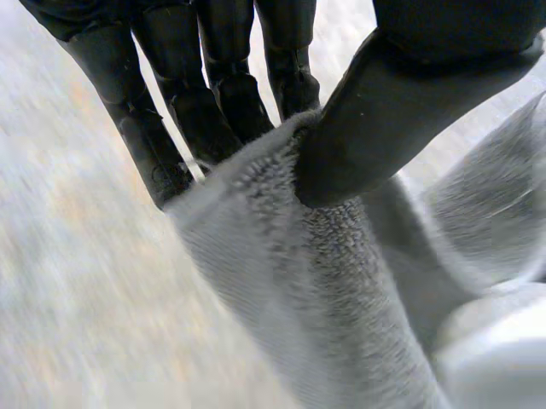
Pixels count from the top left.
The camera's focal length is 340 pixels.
Input: How far is the spot at pixel (237, 360) to the spot at pixel (25, 320) in mm?
Output: 289
Input: The spot at pixel (25, 320) and the spot at pixel (55, 73): which one is nearer to the camera?
Output: spot at pixel (25, 320)
Input: what is distance of the spot at pixel (172, 325) to the camera
I need it in mm.
Output: 479
Input: Depth of the spot at pixel (313, 60) from the viewer in mm?
Output: 631
Input: How far away does the spot at pixel (6, 141) sit from the point where this was shot in mm?
Output: 476
Input: the depth at the spot at pixel (255, 377) in mm?
Output: 491
